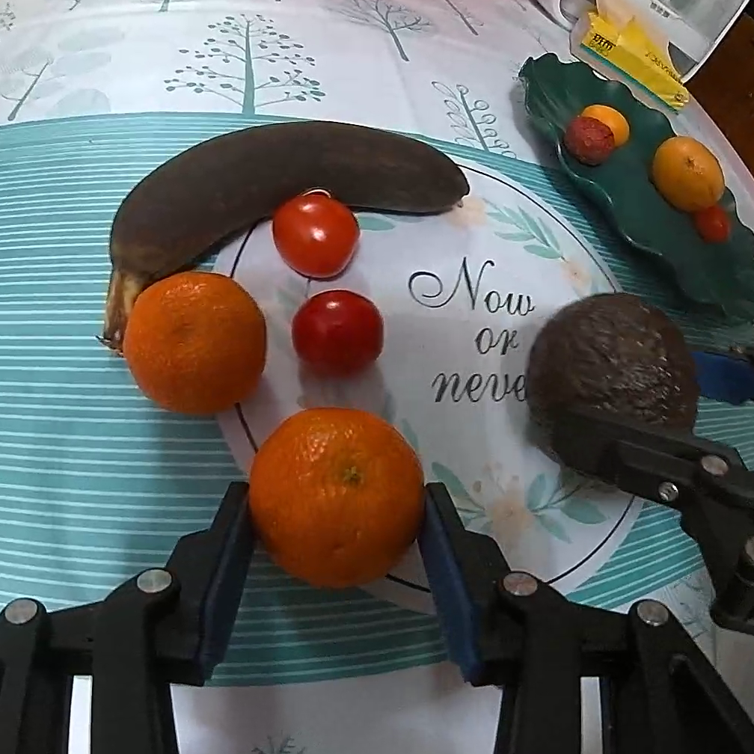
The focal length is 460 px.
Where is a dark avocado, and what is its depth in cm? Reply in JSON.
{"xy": [613, 354], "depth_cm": 11.1}
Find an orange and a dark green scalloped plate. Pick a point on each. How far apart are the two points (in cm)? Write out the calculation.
Orange: at (334, 479), depth: about 9.8 cm
Dark green scalloped plate: at (625, 188), depth: about 23.3 cm
Difference across the image: about 23.8 cm
Depth difference = 23.3 - 9.8 = 13.5 cm
Straight-line distance = sqrt(difference across the image^2 + depth difference^2) = sqrt(23.8^2 + 13.5^2) = 27.4 cm
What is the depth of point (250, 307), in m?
0.120
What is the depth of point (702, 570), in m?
0.153
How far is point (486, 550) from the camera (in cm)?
8.8
